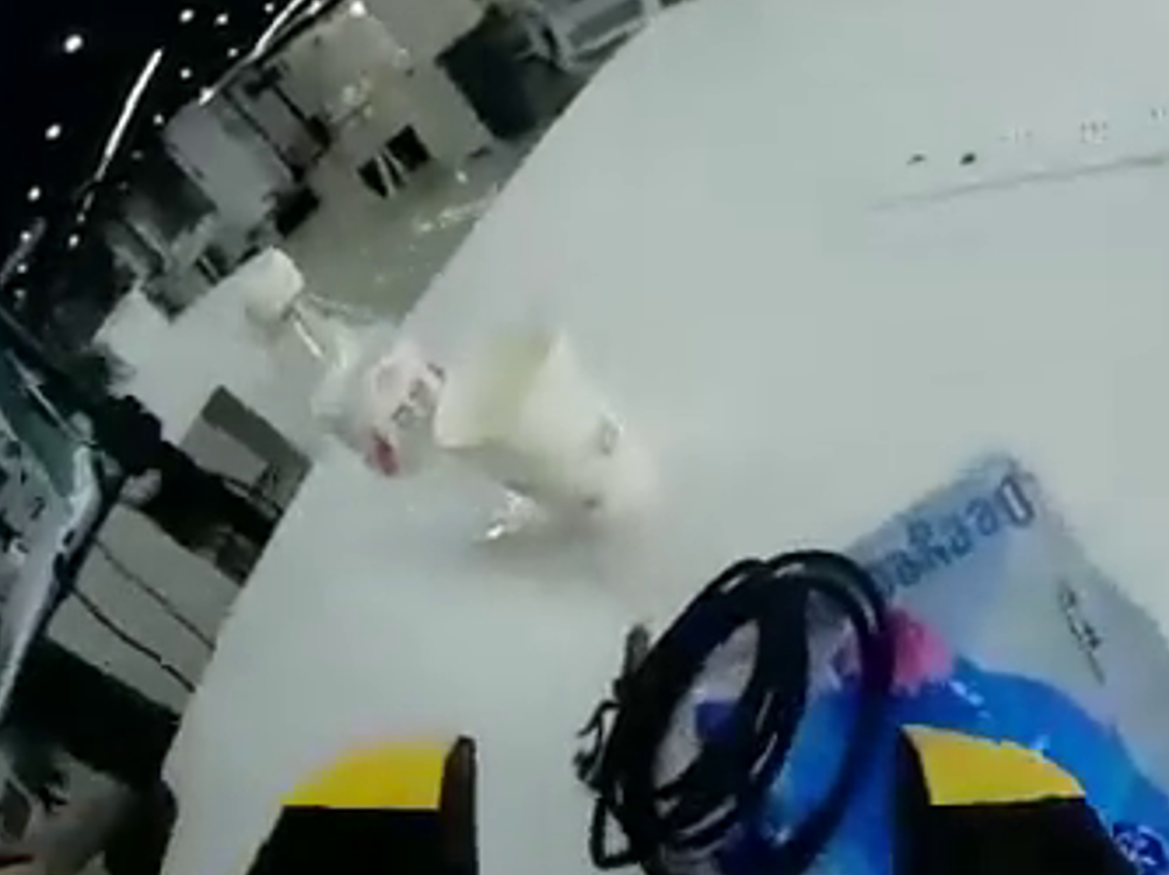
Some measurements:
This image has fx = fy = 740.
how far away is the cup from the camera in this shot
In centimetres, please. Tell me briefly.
The camera is 27.6 cm from the cup.
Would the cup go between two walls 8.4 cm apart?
Yes
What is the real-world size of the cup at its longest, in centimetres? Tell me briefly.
My estimate is 7.9 cm.
